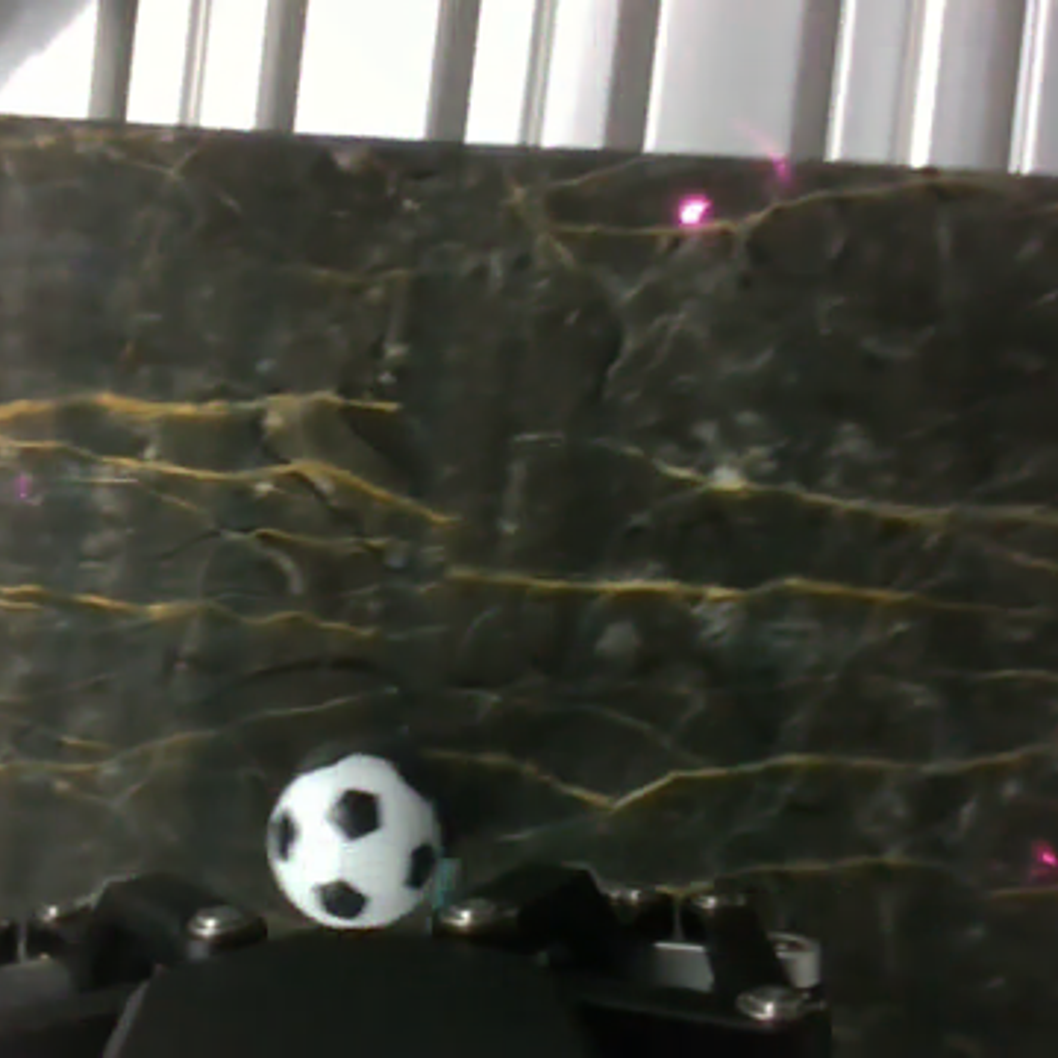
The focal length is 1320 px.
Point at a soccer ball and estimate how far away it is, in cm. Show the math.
Location: (351, 841)
Edge pixels: (291, 783), (414, 906)
Size in the image = √((414 − 291)² + (906 − 783)²) = 174 px
True size ≈ 3.5 cm
Depth = focal length × true size / size in the image = 1320 × 3.5 / 174 = 26.6 cm
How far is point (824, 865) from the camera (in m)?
0.289
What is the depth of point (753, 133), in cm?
29.6
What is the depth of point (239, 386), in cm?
30.7
